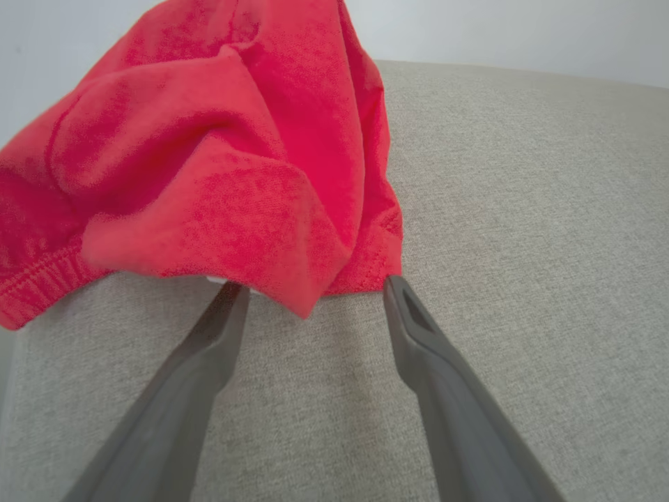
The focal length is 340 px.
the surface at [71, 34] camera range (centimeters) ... 36.3
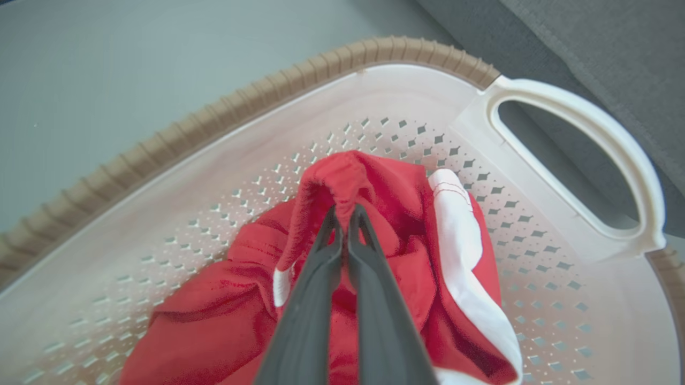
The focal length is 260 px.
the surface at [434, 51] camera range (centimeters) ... 12.6
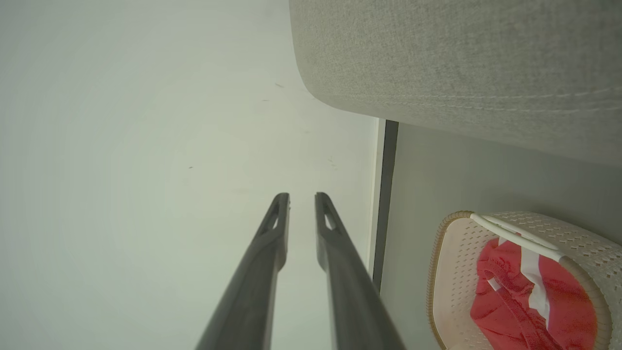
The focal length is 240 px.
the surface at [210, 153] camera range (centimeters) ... 61.2
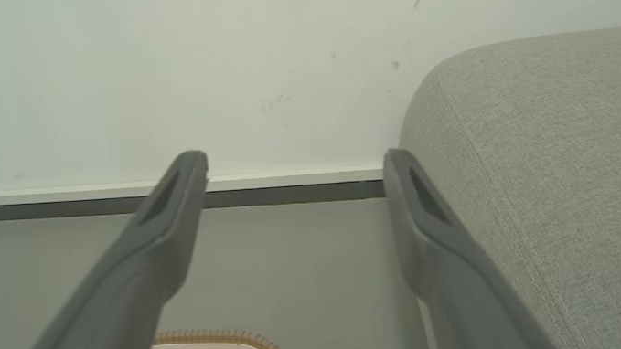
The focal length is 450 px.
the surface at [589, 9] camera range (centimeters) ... 59.1
